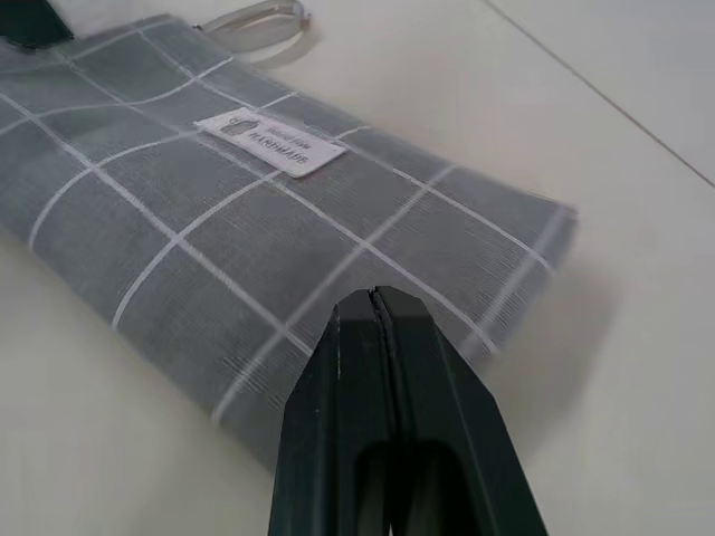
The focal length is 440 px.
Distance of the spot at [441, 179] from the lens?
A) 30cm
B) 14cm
B) 14cm
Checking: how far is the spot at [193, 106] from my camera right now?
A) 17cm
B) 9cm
A) 17cm
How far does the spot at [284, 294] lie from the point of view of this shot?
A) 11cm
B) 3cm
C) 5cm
A) 11cm
